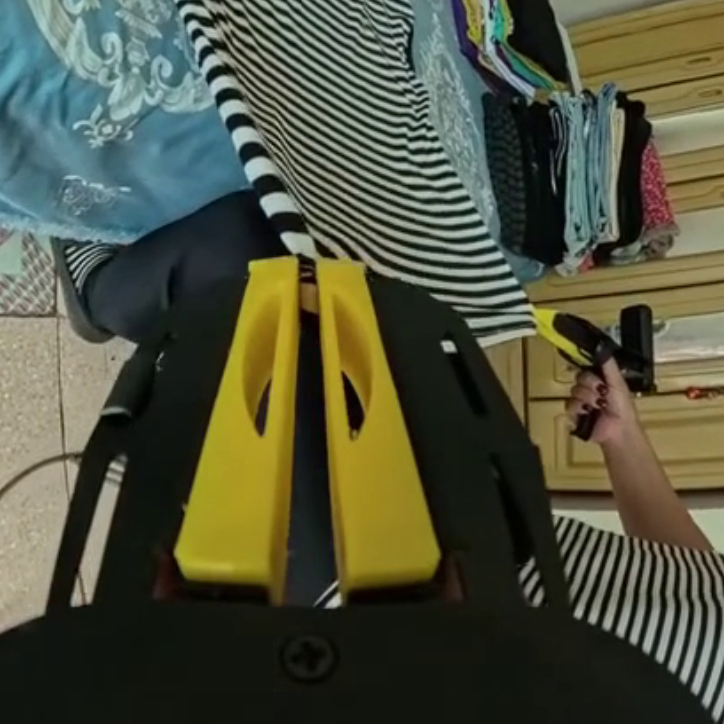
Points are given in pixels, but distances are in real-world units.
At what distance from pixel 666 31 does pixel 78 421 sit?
6.386 ft

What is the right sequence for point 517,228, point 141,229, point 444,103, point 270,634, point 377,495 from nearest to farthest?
point 270,634, point 377,495, point 141,229, point 444,103, point 517,228

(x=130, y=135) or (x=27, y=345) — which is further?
(x=27, y=345)

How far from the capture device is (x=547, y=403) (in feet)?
5.35

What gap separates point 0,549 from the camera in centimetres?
57.4

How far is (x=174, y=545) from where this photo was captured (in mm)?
67

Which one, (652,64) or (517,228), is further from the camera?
(652,64)

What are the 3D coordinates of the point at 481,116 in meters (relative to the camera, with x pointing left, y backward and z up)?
(-0.267, -0.963, 0.514)

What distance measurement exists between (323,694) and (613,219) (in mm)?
1024

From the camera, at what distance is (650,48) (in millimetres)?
1276

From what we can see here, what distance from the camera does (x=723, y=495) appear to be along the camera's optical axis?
1.34 m

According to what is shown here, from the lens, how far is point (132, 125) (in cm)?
28.3

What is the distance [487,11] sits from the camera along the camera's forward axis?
883 millimetres

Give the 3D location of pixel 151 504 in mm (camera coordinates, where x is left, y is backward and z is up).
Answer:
(31, -69, -22)

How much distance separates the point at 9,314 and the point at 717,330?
5.733 feet

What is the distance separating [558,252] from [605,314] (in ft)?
2.13

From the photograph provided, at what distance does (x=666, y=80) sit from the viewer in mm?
1263

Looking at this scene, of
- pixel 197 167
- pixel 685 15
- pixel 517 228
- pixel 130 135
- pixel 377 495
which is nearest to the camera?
pixel 377 495

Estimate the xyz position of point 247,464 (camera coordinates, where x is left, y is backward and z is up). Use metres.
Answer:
(0.018, -0.076, -0.016)

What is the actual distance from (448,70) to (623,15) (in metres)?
1.10

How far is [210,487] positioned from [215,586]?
0.59 inches

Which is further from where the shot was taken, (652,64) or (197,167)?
(652,64)

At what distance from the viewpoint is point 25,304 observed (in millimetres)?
604
